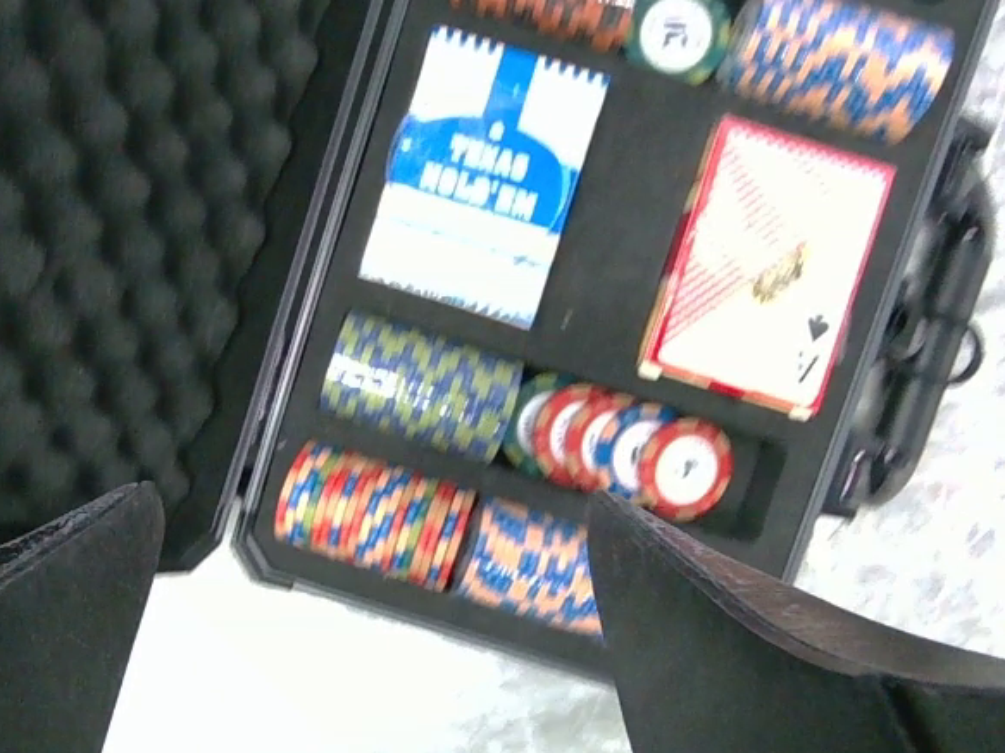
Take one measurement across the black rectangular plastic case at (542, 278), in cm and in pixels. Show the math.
Real span ≈ 23.4 cm
Edges: (264, 210), (880, 361)
Span in the image = √((880 - 264)² + (361 - 210)²) = 634 px
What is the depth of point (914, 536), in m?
0.329
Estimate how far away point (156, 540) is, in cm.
14.8
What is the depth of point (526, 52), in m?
0.262
